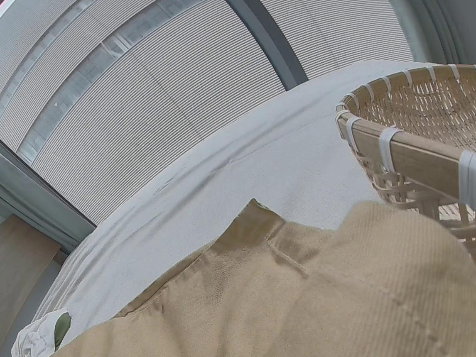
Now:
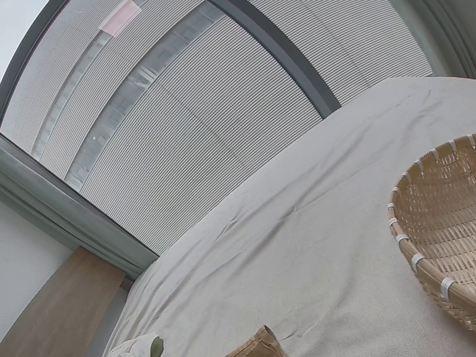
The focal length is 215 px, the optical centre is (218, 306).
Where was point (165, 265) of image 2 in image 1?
[97, 234]
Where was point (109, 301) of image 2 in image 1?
[39, 276]
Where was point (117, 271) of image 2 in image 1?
[51, 243]
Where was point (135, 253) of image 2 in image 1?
[73, 224]
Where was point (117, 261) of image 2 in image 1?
[52, 232]
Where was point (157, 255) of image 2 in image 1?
[95, 226]
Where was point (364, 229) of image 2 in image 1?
[308, 170]
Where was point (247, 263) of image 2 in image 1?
[164, 222]
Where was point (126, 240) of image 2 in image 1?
[62, 209]
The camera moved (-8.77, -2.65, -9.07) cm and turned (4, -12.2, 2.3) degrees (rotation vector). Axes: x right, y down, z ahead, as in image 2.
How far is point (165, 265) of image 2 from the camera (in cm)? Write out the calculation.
Match in image 1: (97, 234)
Lens distortion: too large to triangulate
Depth by eye ≈ 107.3 cm
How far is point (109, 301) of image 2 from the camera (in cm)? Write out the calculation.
Match in image 1: (39, 276)
Lens distortion: too large to triangulate
Depth by eye ≈ 128.3 cm
